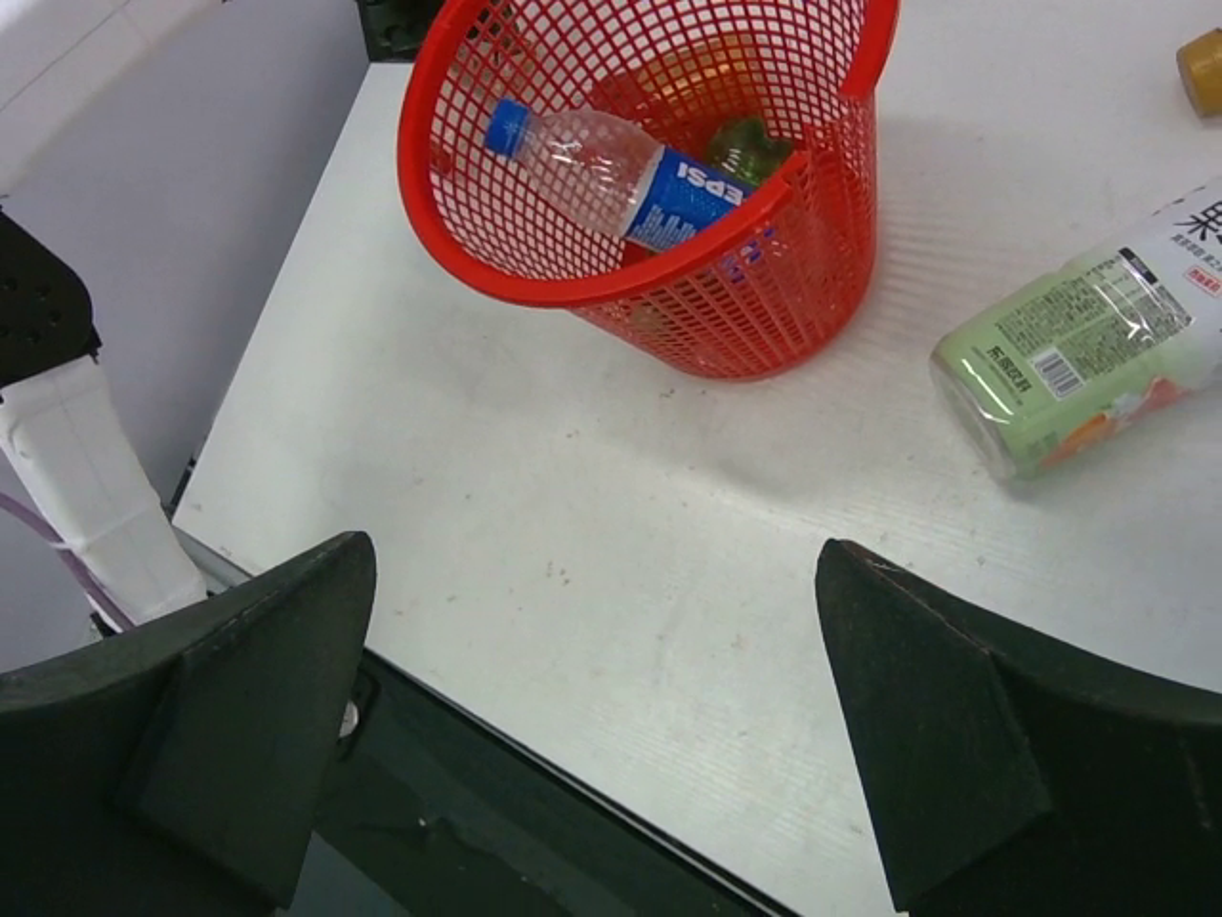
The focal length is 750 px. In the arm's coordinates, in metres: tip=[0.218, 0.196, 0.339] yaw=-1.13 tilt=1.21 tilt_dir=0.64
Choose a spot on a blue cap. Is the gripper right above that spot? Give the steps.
Blue cap: at (506, 128)
Spot straight below the gripper: (864, 639)
Offset right in the image ≈ -0.138 m
Offset up in the image ≈ 0.270 m
Image right, in the arm's axes = (cos(yaw), sin(yaw)) = (cos(-1.13), sin(-1.13)) = (0.427, -0.904)
Image up, in the arm's axes = (-sin(yaw), cos(yaw)) = (0.904, 0.427)
Move = offset right × image right + offset up × image up = -0.138 × (0.427, -0.904) + 0.270 × (0.904, 0.427) = (0.185, 0.240) m
Goal = tip + move = (0.218, 0.196) + (0.185, 0.240) = (0.403, 0.436) m
Distance to move = √(0.185² + 0.240²) = 0.303 m
Lined up (within 0.02 m)? 0.303 ≥ 0.02, so no
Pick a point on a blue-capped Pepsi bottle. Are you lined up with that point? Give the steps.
Blue-capped Pepsi bottle: at (596, 167)
Spot straight below the gripper: (864, 639)
Offset right in the image ≈ -0.099 m
Offset up in the image ≈ 0.254 m
Image right, in the arm's axes = (cos(yaw), sin(yaw)) = (cos(-1.13), sin(-1.13)) = (0.427, -0.904)
Image up, in the arm's axes = (-sin(yaw), cos(yaw)) = (0.904, 0.427)
Move = offset right × image right + offset up × image up = -0.099 × (0.427, -0.904) + 0.254 × (0.904, 0.427) = (0.187, 0.198) m
Goal = tip + move = (0.218, 0.196) + (0.187, 0.198) = (0.405, 0.394) m
Distance to move = √(0.187² + 0.198²) = 0.272 m
Lined up (within 0.02 m)? 0.272 ≥ 0.02, so no
